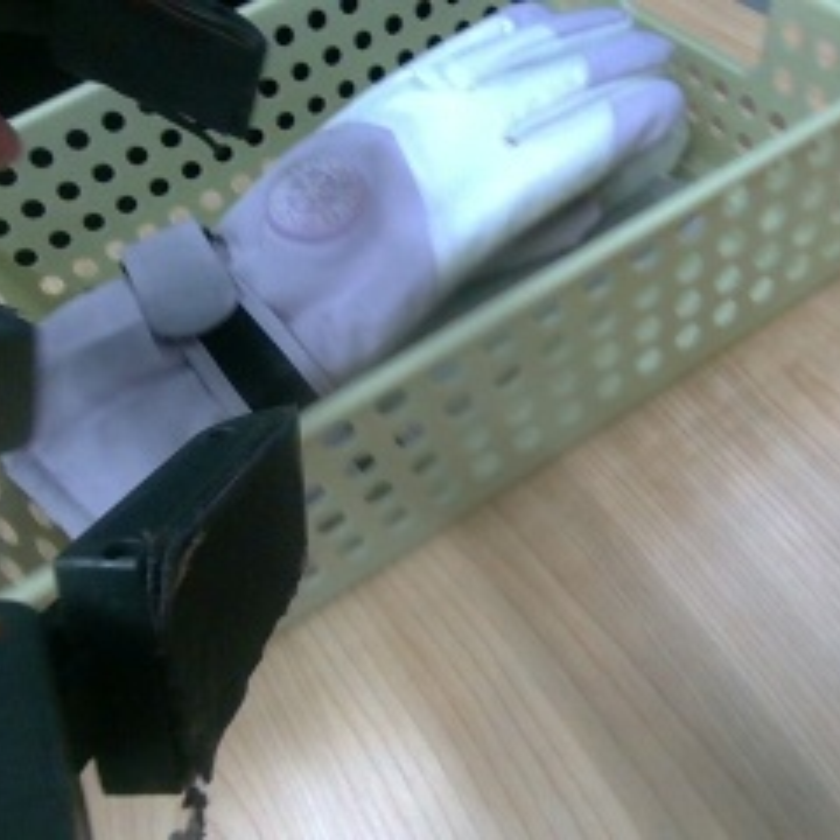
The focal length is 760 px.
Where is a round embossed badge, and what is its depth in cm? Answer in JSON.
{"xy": [320, 190], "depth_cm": 22.8}
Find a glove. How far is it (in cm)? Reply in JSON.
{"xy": [519, 127], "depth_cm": 23.0}
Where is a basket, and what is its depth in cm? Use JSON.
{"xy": [495, 393], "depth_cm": 20.1}
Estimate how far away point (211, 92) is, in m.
0.16
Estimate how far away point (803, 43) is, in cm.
23.6
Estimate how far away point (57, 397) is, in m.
0.20
